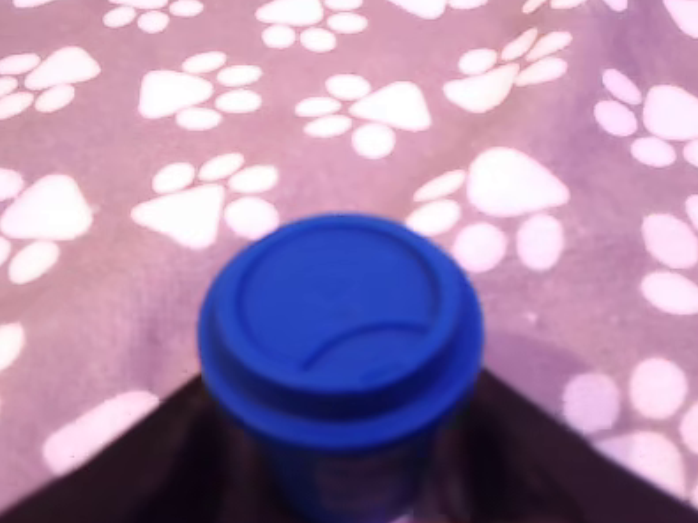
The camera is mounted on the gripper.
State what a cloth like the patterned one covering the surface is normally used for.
Covering or protecting a surface
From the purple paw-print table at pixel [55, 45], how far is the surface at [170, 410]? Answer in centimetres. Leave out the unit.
15.1
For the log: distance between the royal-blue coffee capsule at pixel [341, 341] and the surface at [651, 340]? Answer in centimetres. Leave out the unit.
7.4
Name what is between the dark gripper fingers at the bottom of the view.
A blue round-topped object
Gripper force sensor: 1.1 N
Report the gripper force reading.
The gripper force reading is 1.1 N.
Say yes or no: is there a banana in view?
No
